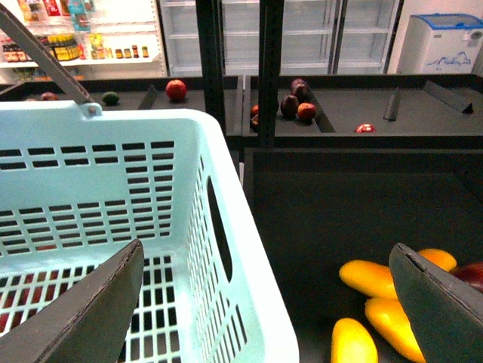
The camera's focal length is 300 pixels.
1. distance from camera to the brown handle at pixel column 37, row 52?
10.0 in
2. In which lateral direction, left or right, does the brown handle at pixel column 37, row 52 sit relative to the gripper?
left
